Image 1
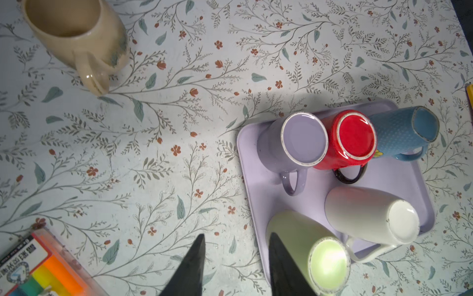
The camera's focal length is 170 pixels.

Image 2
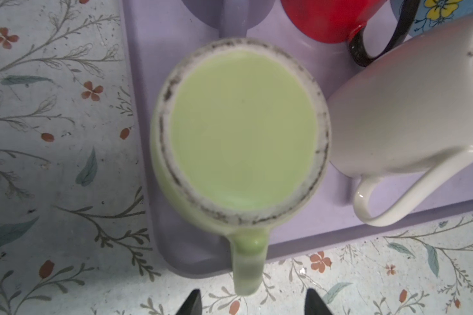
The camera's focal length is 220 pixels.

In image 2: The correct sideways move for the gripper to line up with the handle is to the right.
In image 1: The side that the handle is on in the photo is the left.
